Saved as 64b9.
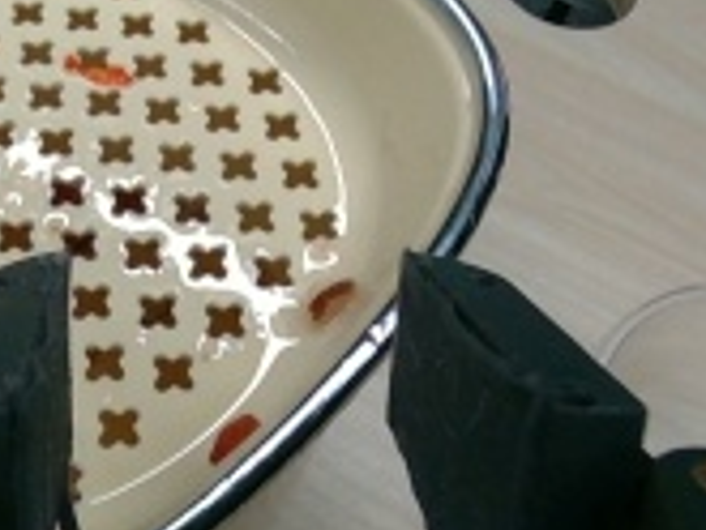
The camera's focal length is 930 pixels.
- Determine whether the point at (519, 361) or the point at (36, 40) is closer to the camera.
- the point at (519, 361)
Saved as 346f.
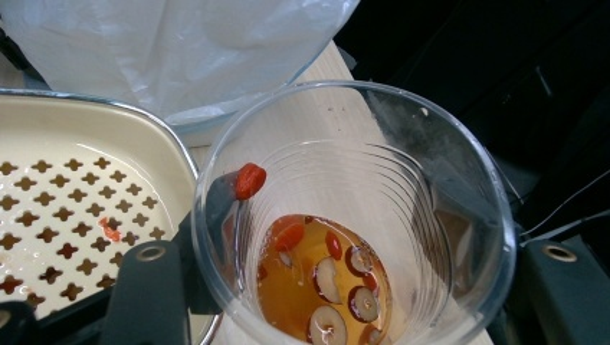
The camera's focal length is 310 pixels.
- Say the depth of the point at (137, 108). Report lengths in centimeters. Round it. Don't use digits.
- seventeen centimetres
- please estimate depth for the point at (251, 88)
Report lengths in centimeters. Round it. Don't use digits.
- twenty-five centimetres
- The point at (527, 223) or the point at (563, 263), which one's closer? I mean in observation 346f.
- the point at (563, 263)
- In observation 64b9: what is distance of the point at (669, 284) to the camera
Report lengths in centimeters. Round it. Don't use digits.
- thirty centimetres
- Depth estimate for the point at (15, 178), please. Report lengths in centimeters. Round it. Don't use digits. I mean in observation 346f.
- fourteen centimetres
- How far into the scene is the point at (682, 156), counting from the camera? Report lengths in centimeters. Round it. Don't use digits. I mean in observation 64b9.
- thirty-three centimetres
